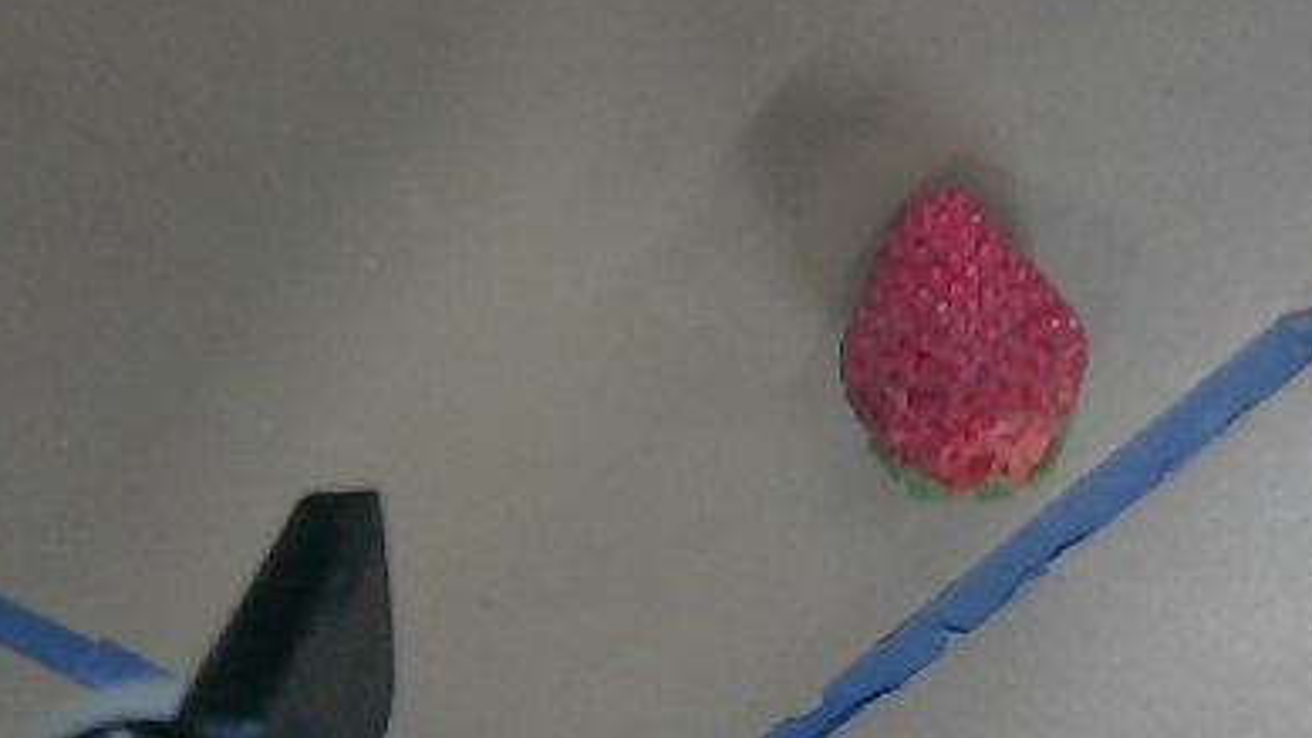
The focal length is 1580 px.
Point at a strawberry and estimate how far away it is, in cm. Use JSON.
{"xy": [966, 355], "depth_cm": 19.4}
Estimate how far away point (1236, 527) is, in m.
0.244
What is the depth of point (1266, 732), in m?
0.269
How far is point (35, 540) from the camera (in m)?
0.237
